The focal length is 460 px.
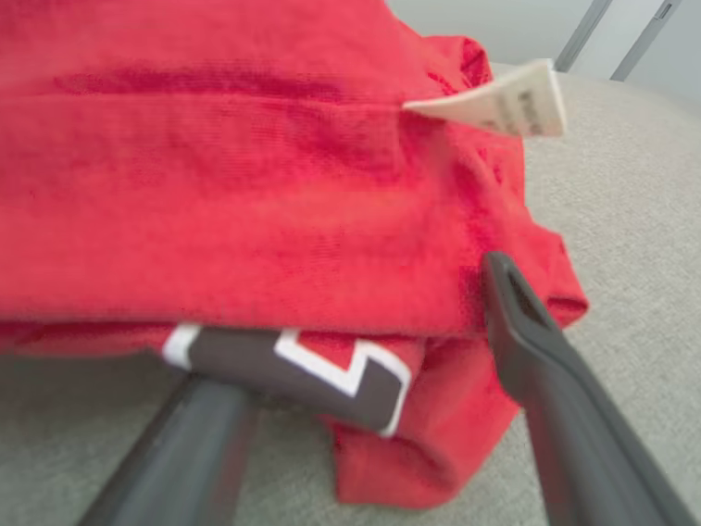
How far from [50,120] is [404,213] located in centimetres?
6.3

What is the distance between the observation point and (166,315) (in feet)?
0.238

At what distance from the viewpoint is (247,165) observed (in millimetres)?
81

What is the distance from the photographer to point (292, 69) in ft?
0.278

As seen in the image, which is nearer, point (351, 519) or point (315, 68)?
point (315, 68)

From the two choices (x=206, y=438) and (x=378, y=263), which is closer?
(x=206, y=438)

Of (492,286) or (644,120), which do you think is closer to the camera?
(492,286)

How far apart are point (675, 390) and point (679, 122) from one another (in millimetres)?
485

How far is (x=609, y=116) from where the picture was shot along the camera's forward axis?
0.421m

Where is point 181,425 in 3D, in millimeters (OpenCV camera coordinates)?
(-24, 23, 67)

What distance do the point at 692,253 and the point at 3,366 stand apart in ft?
1.136

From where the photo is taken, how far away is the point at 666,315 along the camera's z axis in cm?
21.5

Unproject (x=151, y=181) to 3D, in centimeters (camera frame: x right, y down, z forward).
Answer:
(-3.3, -1.4, 7.7)

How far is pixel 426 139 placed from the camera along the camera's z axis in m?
0.101

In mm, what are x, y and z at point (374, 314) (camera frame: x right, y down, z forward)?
(4, 10, 85)

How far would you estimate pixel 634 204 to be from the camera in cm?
29.1

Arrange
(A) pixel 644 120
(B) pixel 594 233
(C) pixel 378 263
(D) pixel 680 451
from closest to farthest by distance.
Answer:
(C) pixel 378 263 < (D) pixel 680 451 < (B) pixel 594 233 < (A) pixel 644 120

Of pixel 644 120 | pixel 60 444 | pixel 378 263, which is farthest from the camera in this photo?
pixel 644 120

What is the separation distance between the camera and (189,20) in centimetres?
8.2

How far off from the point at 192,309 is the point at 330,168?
0.037 meters

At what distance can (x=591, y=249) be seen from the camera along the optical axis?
0.232 metres
